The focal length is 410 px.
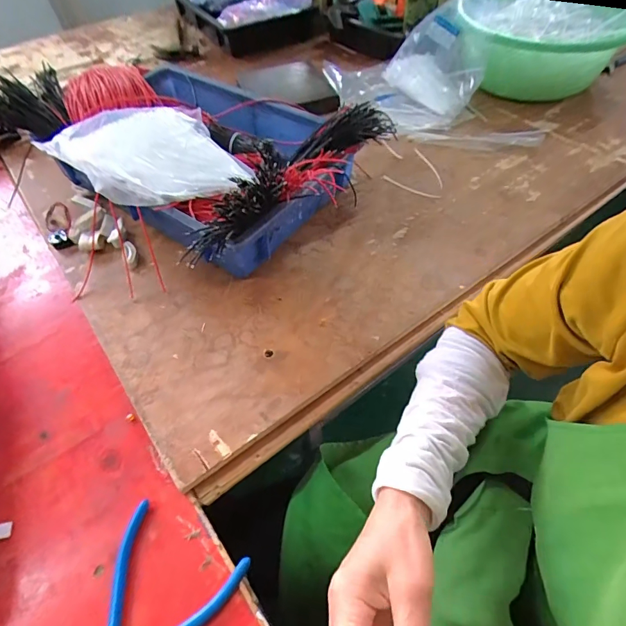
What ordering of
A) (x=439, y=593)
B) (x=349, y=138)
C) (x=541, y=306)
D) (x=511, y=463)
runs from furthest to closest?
(x=349, y=138), (x=511, y=463), (x=439, y=593), (x=541, y=306)

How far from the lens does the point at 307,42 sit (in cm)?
109.8

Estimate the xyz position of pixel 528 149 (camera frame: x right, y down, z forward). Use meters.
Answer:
(0.361, -0.274, 0.683)

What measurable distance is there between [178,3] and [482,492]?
127.1cm

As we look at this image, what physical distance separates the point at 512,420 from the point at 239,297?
1.167 feet

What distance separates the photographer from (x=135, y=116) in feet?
1.88

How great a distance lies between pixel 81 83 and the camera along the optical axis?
640mm

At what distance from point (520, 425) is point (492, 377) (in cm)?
12.5

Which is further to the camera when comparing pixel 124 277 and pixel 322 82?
pixel 322 82

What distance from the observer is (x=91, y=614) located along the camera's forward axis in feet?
1.13

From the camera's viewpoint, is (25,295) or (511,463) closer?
(511,463)

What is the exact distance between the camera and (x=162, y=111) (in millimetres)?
603

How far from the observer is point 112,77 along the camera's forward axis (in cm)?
65.2

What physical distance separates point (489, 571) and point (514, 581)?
0.073 feet

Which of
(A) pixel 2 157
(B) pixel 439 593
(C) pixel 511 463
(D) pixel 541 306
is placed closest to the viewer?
(D) pixel 541 306

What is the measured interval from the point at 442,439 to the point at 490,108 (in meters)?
0.69

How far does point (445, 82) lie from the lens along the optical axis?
78.5 cm

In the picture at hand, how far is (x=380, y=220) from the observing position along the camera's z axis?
0.60 metres

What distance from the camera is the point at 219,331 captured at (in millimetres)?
491

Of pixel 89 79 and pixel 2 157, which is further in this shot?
pixel 2 157

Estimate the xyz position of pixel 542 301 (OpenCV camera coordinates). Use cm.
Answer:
(18.9, -0.9, 33.7)

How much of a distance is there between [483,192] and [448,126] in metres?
0.19

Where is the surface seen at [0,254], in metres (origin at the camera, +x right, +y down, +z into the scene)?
(-0.461, -0.087, 0.604)
